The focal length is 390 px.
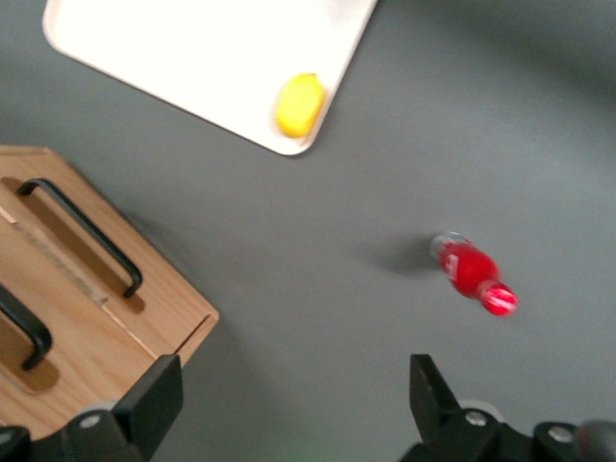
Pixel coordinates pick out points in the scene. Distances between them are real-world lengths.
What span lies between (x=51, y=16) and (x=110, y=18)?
77mm

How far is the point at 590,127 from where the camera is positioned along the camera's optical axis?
48.8cm

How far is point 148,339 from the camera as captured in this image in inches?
17.06

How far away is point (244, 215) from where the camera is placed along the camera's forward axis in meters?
0.550

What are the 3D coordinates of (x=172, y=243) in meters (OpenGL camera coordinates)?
(-0.196, -0.018, -0.569)

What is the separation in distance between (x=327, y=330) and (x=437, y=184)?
263mm

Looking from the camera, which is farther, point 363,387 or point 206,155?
point 363,387

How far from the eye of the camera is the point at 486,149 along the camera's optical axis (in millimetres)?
504

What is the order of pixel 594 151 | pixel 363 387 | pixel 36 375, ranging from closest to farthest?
pixel 36 375
pixel 594 151
pixel 363 387

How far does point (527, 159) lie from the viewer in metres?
0.503

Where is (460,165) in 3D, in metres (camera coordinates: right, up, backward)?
(0.203, 0.087, -0.511)

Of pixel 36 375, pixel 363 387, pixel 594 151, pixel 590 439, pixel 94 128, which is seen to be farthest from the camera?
pixel 363 387

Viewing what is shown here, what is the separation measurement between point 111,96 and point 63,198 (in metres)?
0.172

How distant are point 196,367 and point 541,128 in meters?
0.602

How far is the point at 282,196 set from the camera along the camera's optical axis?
540mm

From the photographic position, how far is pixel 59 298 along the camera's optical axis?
38.3cm

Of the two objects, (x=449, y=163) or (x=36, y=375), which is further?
(x=449, y=163)

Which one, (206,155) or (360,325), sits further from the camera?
(360,325)

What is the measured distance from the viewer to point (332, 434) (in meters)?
0.614

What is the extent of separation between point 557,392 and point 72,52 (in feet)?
2.748

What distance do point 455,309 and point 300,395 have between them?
10.62 inches

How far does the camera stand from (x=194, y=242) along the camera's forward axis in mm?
566

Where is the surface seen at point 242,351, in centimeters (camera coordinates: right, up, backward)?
(-10.0, -18.5, -59.7)
